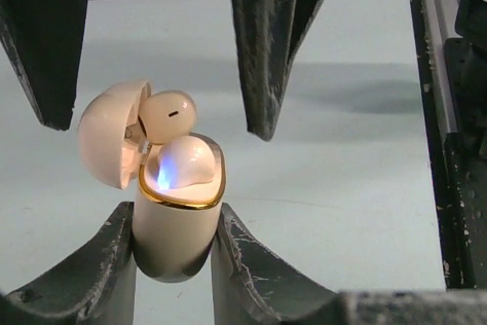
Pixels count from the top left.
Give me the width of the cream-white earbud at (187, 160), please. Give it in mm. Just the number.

14

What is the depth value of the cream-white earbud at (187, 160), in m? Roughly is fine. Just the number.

0.11

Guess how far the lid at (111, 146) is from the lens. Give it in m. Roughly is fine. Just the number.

0.11

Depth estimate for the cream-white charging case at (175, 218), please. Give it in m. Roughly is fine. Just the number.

0.11

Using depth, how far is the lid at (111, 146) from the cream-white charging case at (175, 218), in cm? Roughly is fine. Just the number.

2

